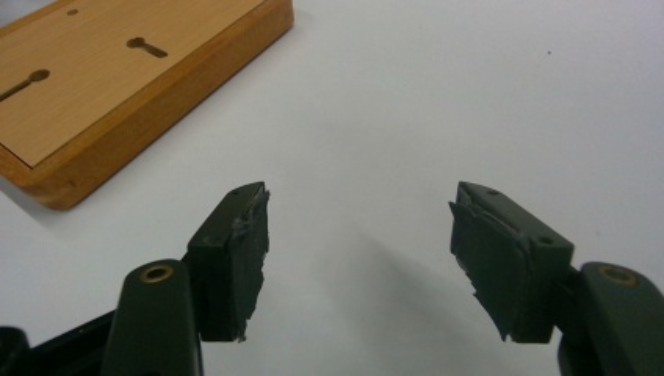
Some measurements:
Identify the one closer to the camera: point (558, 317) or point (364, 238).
Point (558, 317), by the look of it.

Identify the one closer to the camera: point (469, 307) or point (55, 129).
Point (469, 307), by the look of it.

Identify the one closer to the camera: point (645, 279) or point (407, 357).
Point (645, 279), by the look of it.

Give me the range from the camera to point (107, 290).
The depth is 0.129 m.

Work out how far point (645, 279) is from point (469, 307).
0.066 m

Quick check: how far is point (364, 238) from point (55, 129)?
I'd say 0.140 m.

